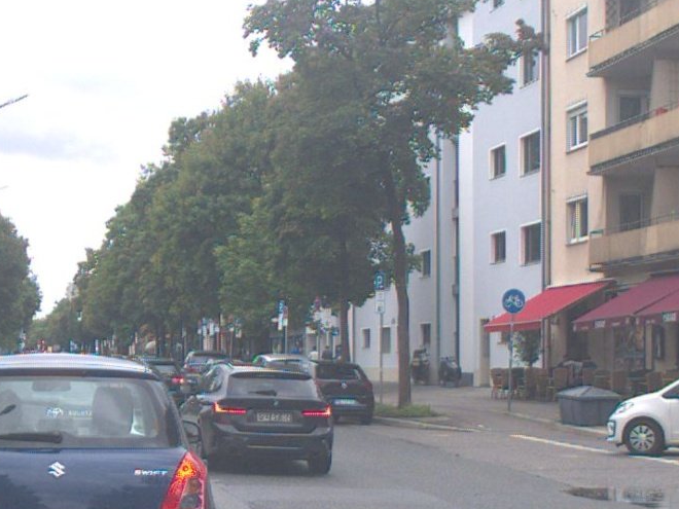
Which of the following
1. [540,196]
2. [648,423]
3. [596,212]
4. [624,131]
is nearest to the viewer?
[648,423]

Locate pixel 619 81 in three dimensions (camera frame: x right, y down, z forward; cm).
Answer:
(805, -475, 5044)

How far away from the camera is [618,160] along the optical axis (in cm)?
4768

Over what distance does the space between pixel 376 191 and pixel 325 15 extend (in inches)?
188

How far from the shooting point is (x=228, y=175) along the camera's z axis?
216 feet

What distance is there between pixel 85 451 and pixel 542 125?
4913 centimetres

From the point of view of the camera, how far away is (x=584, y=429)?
1379 inches

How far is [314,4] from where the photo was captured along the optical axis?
39479 millimetres

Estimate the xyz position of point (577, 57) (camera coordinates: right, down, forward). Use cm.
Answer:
(718, -574, 5295)

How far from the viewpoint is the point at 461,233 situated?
218ft

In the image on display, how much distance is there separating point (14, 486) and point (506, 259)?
52.2 metres

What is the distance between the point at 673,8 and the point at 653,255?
19.9 feet

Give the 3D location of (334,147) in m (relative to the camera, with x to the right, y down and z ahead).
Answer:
(-0.15, -2.52, 41.69)

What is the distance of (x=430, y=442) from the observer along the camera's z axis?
31.1 metres

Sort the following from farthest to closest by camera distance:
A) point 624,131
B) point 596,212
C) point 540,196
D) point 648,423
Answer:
1. point 540,196
2. point 596,212
3. point 624,131
4. point 648,423

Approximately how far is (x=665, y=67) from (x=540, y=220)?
11260 millimetres

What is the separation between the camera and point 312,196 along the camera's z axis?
4190 cm

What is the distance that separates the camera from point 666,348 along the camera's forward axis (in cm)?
4551

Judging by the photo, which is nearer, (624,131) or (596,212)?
(624,131)

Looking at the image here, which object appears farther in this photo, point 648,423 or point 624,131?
point 624,131

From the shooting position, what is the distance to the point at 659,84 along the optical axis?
46.0m

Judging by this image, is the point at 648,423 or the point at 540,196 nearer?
the point at 648,423

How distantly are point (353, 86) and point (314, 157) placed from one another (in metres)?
2.79
